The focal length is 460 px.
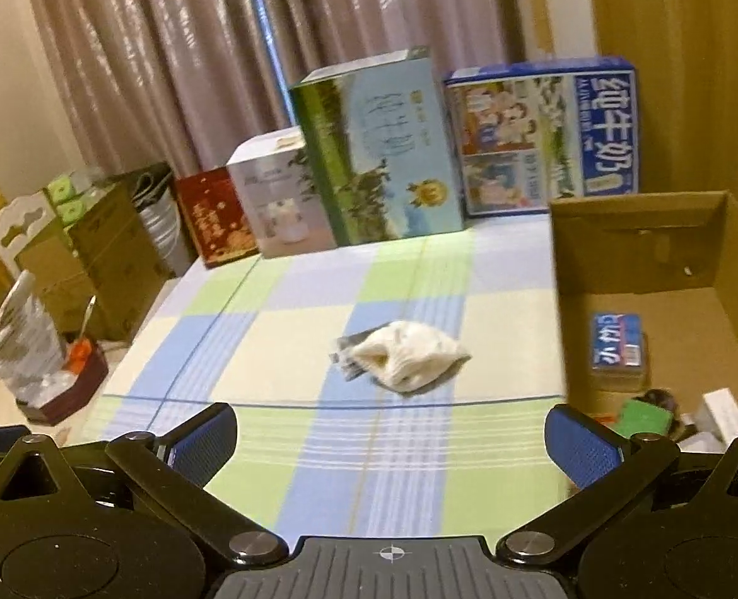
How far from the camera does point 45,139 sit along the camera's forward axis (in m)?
1.66

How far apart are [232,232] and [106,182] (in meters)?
0.98

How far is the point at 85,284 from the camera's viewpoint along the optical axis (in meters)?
1.18

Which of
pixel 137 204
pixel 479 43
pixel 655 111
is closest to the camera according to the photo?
pixel 655 111

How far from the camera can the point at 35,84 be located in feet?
5.16

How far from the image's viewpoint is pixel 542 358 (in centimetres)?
47.1

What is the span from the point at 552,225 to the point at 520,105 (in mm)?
235

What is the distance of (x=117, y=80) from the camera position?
5.136 ft

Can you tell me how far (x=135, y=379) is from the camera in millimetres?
613

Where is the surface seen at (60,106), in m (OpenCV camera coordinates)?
(-1.375, -0.841, 1.639)

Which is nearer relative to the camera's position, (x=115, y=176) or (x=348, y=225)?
(x=348, y=225)

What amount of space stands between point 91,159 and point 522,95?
1.88 meters

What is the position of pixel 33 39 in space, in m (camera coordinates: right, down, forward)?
(-1.514, -1.147, 1.473)

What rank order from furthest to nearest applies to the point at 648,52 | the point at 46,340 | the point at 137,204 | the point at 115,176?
the point at 115,176, the point at 137,204, the point at 46,340, the point at 648,52

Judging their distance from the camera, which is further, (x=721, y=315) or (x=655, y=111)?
(x=655, y=111)

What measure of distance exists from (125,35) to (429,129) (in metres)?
1.49

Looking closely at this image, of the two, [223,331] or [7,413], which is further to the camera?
[7,413]

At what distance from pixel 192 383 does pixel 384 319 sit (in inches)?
10.36

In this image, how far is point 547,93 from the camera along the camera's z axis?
58.5 centimetres

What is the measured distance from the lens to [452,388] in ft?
1.55

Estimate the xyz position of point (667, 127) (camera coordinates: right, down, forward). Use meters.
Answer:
(0.504, -0.294, 0.650)

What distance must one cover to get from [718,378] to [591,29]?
0.56 meters

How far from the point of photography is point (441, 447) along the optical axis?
41.8 centimetres
